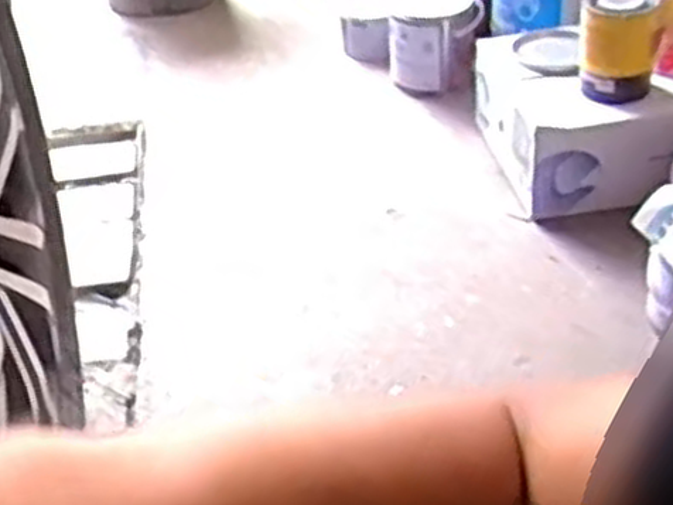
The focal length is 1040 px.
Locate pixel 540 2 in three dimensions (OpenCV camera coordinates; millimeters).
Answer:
(367, -449, 1868)

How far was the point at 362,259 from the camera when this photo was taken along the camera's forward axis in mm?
1473

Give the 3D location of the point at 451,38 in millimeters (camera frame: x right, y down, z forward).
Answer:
(209, -388, 1891)

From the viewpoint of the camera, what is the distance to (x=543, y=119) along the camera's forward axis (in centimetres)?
152.8

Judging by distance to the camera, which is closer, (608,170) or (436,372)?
(436,372)

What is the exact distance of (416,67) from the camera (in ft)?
6.467

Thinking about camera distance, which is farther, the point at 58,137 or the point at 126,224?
the point at 58,137

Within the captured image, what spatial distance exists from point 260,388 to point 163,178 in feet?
2.022

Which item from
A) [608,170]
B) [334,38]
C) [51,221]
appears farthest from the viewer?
[334,38]

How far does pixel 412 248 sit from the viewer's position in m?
1.504

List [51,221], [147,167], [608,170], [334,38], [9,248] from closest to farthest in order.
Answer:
[9,248] → [51,221] → [608,170] → [147,167] → [334,38]

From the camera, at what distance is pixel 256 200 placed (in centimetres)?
170.7

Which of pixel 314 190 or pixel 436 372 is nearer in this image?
pixel 436 372

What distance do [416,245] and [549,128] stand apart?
0.260 m

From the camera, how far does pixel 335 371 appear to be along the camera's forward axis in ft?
4.325

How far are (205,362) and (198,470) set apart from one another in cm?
107.9

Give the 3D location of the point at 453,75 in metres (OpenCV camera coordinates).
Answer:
(0.220, -0.333, 1.960)

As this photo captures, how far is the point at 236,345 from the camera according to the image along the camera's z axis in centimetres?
134.6

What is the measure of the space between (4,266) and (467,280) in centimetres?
63.0

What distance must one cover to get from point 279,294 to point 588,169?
1.715 ft

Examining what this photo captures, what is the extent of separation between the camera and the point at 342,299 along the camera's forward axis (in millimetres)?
1382

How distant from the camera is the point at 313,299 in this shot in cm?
138.7

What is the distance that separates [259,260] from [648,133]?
0.610 metres
